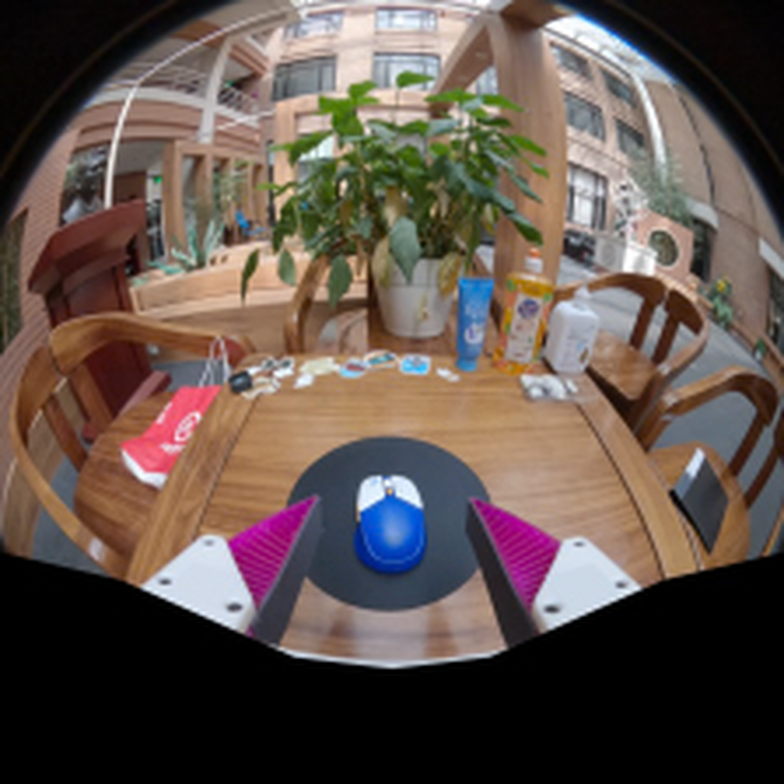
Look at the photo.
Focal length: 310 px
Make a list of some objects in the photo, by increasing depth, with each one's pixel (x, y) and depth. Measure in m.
- blue computer mouse: [390, 537], 0.238 m
- round black mouse pad: [446, 484], 0.322 m
- yellow liquid bottle: [526, 295], 0.438 m
- blue tube: [474, 292], 0.452 m
- black key fob: [239, 383], 0.455 m
- white pump bottle: [572, 323], 0.457 m
- red bag: [148, 456], 0.462 m
- sticker: [264, 386], 0.473 m
- sticker: [355, 369], 0.522 m
- sticker: [323, 365], 0.530 m
- sticker: [414, 362], 0.547 m
- sticker: [383, 358], 0.552 m
- wooden chair: [631, 383], 0.801 m
- green potted plant: [414, 201], 0.802 m

